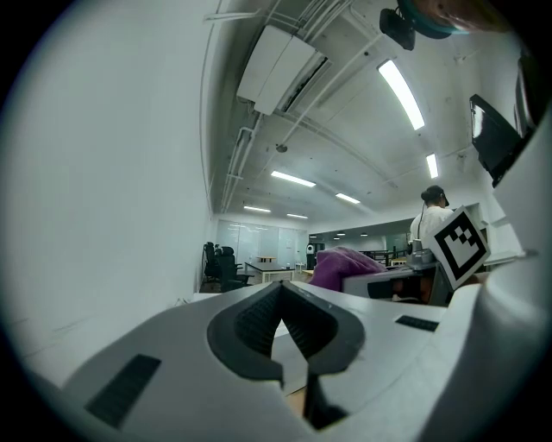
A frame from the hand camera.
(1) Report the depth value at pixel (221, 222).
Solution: The depth is 5120 millimetres.
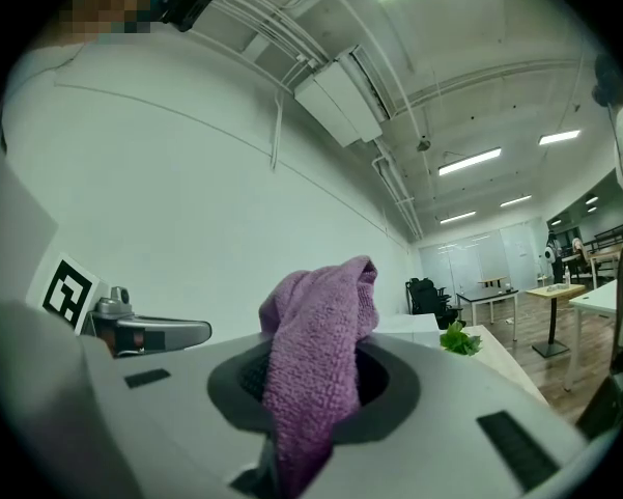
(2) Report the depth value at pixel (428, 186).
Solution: The depth is 3713 millimetres.
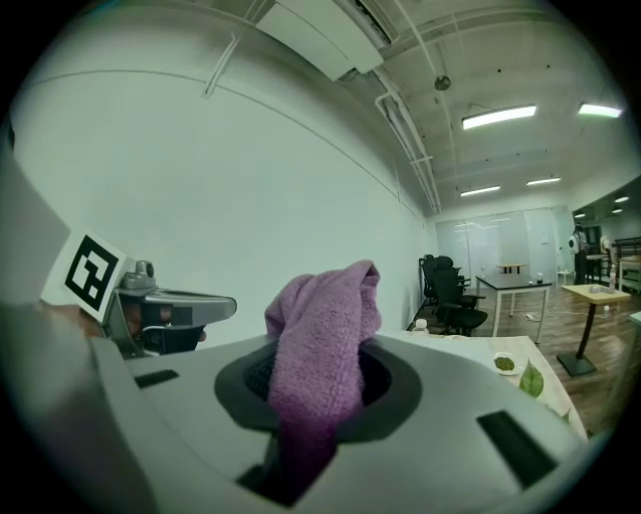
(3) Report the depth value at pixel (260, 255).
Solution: The depth is 634 millimetres.
